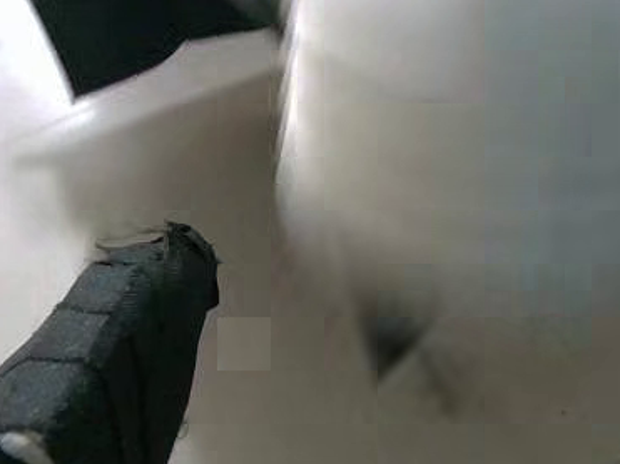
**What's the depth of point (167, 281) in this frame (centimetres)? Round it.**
approximately 9 centimetres

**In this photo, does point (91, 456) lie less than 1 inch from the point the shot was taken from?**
no

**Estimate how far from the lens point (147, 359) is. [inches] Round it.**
approximately 3 inches

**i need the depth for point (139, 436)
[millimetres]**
approximately 79 millimetres

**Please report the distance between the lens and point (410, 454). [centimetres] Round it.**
approximately 83 centimetres

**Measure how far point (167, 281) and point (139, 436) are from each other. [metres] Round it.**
approximately 0.02 metres

